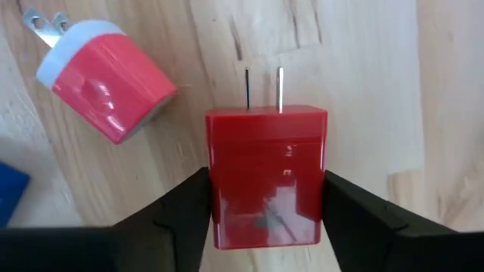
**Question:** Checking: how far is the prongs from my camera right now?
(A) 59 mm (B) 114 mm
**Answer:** (B) 114 mm

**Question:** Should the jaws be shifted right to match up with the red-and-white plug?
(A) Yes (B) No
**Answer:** (B) No

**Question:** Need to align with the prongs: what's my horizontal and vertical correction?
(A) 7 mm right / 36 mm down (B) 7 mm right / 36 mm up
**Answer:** (B) 7 mm right / 36 mm up

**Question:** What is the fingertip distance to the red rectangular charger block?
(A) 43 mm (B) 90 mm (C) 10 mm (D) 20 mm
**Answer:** (D) 20 mm

